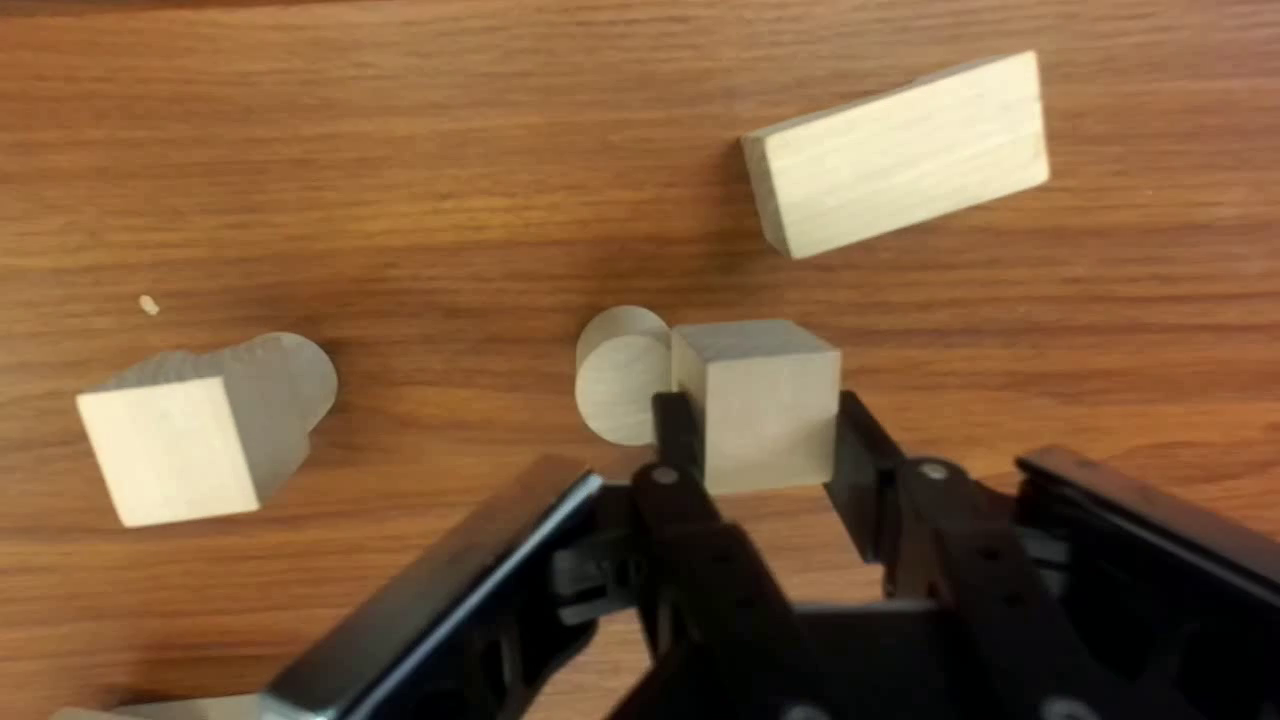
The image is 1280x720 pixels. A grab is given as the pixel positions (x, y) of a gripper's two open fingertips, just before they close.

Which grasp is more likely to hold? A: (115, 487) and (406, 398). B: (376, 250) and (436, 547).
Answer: A

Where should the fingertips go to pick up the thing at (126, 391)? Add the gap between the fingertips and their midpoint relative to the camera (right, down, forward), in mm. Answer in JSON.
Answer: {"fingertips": [[227, 235], [282, 539]], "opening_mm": 77, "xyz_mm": [-91, 8, 174]}

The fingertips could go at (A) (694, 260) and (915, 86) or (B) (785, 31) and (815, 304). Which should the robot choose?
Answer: B

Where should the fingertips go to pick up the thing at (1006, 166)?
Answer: [[850, 48], [893, 254]]

